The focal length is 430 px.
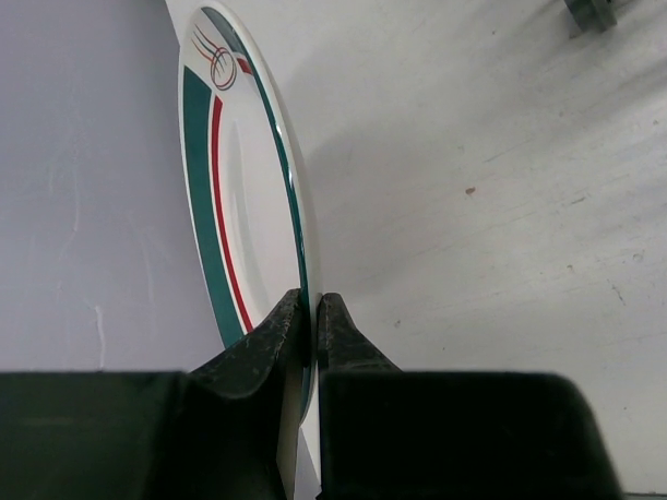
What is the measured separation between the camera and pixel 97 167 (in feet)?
1.409

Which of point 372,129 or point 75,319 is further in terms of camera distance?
point 75,319

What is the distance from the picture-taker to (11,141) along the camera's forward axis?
15.04 inches

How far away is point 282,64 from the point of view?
0.397 m

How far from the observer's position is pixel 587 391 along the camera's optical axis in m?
0.264

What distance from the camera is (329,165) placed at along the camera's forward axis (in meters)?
0.375

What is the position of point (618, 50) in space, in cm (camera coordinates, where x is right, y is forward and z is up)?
(15.6, 23.5, 10.9)

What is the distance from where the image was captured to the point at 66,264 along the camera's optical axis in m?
0.379

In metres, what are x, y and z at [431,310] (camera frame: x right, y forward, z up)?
(0.074, 0.324, -0.046)

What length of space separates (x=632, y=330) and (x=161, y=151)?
47.1 centimetres

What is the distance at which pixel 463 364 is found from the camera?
1.026 ft

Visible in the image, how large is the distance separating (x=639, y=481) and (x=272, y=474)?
282 millimetres

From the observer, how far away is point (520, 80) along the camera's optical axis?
26.9 centimetres

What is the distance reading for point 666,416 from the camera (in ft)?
0.786

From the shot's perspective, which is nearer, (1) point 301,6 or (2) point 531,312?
(2) point 531,312

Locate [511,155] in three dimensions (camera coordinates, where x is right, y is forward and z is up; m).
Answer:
(0.115, 0.277, 0.061)

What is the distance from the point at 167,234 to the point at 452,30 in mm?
336

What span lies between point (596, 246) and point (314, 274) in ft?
0.651

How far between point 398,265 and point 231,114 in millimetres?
190

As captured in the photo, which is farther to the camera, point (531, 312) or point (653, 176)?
point (531, 312)

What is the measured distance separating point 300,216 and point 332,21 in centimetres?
28.6

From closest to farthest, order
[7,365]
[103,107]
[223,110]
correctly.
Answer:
[223,110] < [7,365] < [103,107]

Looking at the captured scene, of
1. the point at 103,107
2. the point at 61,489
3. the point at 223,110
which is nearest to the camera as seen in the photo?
the point at 61,489
